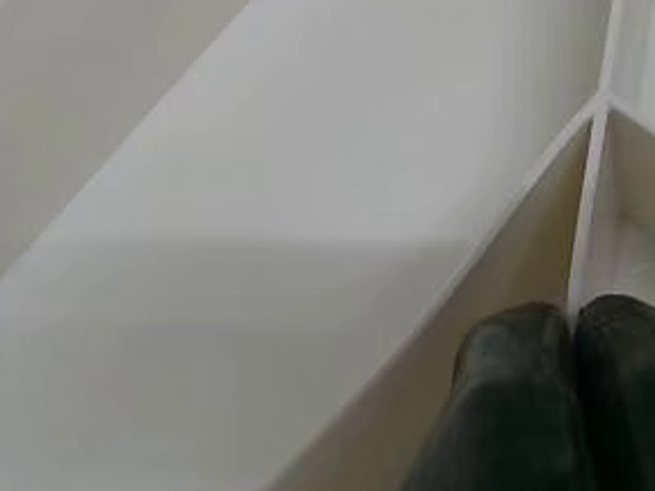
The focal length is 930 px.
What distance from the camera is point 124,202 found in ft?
0.495

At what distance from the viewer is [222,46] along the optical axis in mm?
155

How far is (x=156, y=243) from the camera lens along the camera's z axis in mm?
146

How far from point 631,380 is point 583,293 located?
0.030 meters

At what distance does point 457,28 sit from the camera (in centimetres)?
14.0

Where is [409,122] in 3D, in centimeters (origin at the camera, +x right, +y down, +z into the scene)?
(1.2, -1.8, 13.5)

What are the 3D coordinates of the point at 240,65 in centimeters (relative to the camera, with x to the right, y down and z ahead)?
(-1.3, -2.8, 15.3)

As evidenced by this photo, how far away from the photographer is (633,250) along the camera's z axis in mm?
110

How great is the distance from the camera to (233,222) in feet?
0.467

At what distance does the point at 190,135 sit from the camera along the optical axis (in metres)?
0.151

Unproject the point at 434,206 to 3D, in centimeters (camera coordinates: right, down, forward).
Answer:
(1.5, -0.5, 12.5)

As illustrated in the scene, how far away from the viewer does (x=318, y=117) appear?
5.66 inches

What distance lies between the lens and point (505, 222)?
11.6cm
